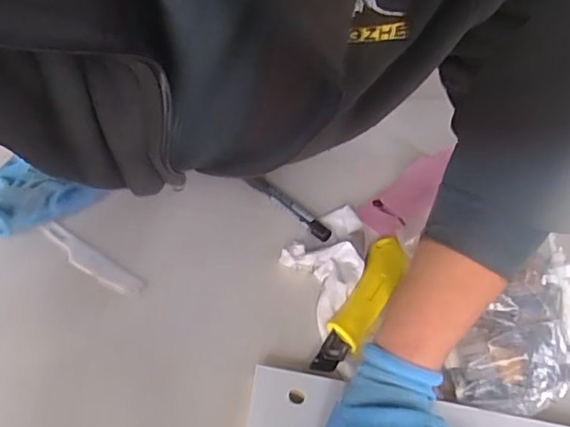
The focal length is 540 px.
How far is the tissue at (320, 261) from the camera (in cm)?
49.4
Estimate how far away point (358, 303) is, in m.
0.453
